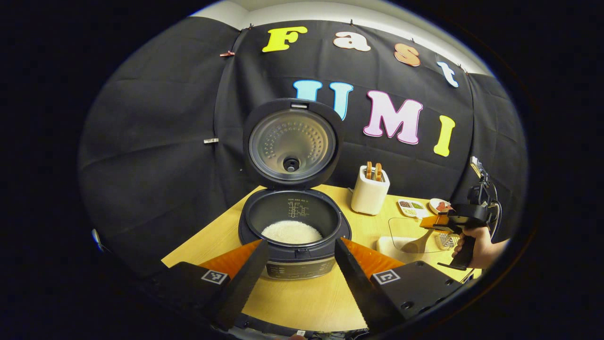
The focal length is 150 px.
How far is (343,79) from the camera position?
682mm

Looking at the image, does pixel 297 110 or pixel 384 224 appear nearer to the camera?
pixel 297 110

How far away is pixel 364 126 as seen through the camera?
2.504 feet

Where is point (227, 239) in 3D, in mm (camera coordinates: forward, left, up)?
(377, 228, -228)

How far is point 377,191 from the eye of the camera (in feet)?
1.710

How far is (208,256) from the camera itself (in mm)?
289

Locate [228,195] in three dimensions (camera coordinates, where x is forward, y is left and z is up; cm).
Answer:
(100.3, 54.6, -18.5)

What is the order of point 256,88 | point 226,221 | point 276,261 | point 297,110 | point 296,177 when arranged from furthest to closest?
point 256,88, point 226,221, point 296,177, point 297,110, point 276,261

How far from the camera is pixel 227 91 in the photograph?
0.766 meters

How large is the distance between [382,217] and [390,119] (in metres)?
0.611

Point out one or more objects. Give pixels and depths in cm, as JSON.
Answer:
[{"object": "rice cooker", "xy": [292, 226], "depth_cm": 41.7}]

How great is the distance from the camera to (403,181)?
32.26 inches

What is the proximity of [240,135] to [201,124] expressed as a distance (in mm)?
276

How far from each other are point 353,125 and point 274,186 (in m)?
0.619

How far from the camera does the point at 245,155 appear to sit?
343mm

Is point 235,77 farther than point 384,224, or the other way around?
point 235,77

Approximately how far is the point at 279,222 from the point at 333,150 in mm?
279

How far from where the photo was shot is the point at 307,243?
0.234 meters
